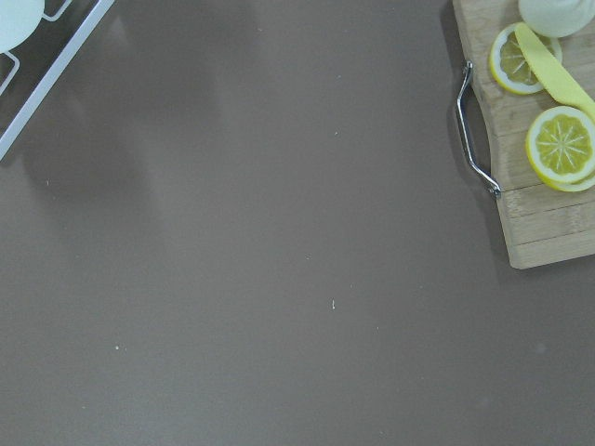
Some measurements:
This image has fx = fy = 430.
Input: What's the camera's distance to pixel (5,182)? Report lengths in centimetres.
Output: Depth: 37.0 centimetres.
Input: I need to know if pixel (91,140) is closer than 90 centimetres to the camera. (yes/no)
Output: yes
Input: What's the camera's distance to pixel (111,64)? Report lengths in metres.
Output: 0.370 metres from the camera.
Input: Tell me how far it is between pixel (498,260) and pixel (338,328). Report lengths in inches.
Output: Close to 5.8 inches.
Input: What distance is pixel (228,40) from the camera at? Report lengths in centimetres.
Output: 36.9 centimetres from the camera.
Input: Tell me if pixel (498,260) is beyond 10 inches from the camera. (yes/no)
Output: yes
